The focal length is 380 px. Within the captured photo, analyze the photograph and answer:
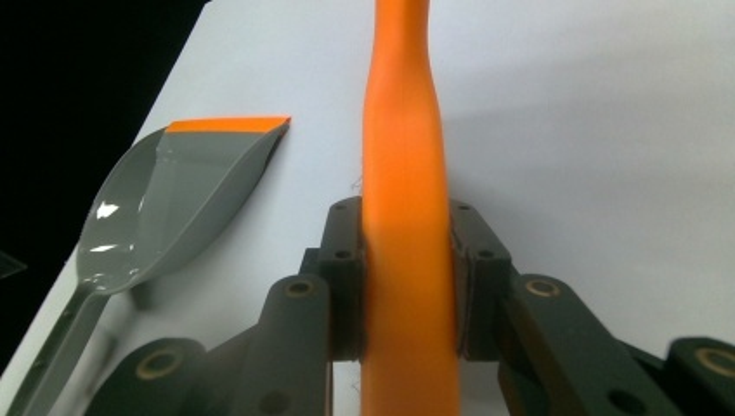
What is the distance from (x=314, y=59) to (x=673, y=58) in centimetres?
20.0

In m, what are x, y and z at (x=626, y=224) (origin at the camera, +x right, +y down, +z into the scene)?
(0.081, 0.005, 0.117)

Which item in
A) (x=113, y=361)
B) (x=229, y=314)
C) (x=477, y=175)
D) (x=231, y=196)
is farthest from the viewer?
(x=113, y=361)

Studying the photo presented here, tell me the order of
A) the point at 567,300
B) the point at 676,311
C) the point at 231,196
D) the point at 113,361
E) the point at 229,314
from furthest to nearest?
the point at 113,361, the point at 231,196, the point at 229,314, the point at 676,311, the point at 567,300

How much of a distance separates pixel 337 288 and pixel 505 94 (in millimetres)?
125

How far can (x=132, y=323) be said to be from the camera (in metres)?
0.268

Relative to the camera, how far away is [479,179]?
0.152 m

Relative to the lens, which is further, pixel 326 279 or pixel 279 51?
pixel 279 51

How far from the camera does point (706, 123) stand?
0.114m

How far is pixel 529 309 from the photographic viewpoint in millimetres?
63

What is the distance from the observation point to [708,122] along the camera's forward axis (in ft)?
0.375

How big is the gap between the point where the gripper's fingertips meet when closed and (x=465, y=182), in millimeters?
57

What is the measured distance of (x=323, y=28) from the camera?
27.1 cm

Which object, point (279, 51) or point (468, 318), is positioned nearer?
point (468, 318)

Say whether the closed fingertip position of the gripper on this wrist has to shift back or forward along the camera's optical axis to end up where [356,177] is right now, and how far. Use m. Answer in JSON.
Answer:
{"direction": "forward", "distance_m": 0.081}

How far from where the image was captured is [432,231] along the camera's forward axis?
0.083 metres

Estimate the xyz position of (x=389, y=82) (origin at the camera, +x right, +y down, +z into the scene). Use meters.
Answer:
(0.005, -0.028, 0.083)

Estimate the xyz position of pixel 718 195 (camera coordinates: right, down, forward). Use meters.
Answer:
(0.100, -0.004, 0.106)

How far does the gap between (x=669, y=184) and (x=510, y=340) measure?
8.6 cm

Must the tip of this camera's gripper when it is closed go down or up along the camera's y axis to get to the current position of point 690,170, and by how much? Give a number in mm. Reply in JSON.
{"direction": "up", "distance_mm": 20}

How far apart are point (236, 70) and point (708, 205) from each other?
1.085 ft

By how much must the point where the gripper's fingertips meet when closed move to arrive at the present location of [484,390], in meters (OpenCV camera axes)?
(0.028, 0.049, 0.005)

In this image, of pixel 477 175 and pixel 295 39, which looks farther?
pixel 295 39

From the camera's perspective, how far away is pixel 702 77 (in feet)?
0.393

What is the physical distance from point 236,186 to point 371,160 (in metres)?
0.168

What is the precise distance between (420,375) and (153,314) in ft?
0.801

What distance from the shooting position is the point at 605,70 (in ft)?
0.456
